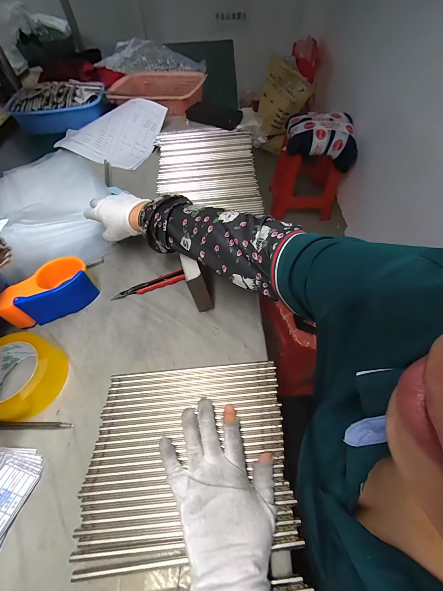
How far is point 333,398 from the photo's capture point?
9.34 inches

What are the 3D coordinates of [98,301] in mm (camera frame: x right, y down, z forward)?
(-212, 11, 414)

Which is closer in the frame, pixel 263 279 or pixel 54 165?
pixel 263 279

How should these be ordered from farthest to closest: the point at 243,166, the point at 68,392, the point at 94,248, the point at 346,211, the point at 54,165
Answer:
the point at 346,211 > the point at 54,165 > the point at 243,166 > the point at 94,248 > the point at 68,392

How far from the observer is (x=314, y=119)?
1.198 m

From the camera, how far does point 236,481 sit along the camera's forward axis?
0.819 ft

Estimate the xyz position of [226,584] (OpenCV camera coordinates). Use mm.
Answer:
(4, 238, 198)

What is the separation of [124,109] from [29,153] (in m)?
0.411

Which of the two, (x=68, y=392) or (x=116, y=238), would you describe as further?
(x=116, y=238)

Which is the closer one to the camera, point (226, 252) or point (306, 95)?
point (226, 252)

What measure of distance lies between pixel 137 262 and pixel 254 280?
261 mm

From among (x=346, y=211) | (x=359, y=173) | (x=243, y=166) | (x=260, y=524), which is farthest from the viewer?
(x=346, y=211)

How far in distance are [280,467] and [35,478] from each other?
287mm

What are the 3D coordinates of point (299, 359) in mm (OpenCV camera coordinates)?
(226, 187, 696)

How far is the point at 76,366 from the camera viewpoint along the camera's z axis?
0.354 meters

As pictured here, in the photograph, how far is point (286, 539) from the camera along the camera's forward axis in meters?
0.242

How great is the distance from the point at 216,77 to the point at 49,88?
0.925m

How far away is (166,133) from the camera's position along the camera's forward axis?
66.1 cm

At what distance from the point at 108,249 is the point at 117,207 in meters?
0.104

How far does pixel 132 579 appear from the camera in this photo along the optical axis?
0.768 feet

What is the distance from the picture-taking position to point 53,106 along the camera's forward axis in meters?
0.699

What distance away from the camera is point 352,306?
209mm

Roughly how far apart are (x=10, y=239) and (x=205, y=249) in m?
0.389
